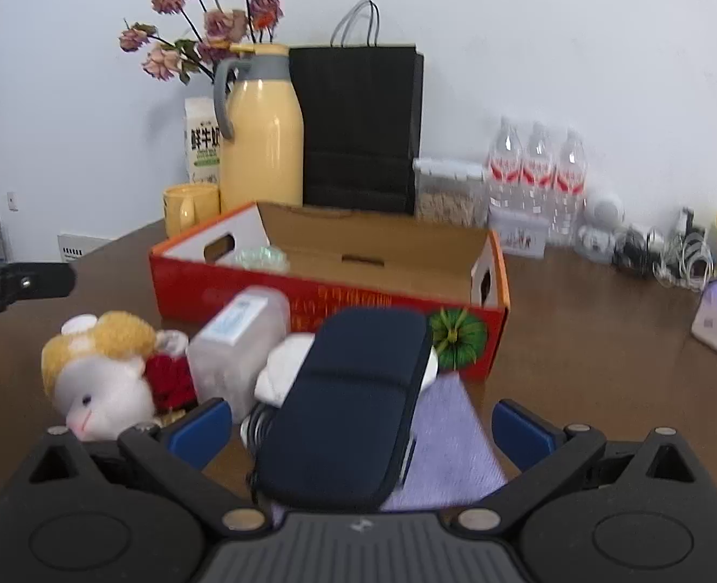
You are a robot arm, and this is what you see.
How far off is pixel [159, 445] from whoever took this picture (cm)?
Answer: 7.7 cm.
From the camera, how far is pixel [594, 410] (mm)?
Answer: 287 mm.
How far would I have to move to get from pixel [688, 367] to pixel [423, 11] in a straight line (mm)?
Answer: 742 mm.
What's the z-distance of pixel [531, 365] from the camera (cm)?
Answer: 34.8 cm.
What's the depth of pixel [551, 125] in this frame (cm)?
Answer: 65.8 cm.
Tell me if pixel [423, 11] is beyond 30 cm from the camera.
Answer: Yep.
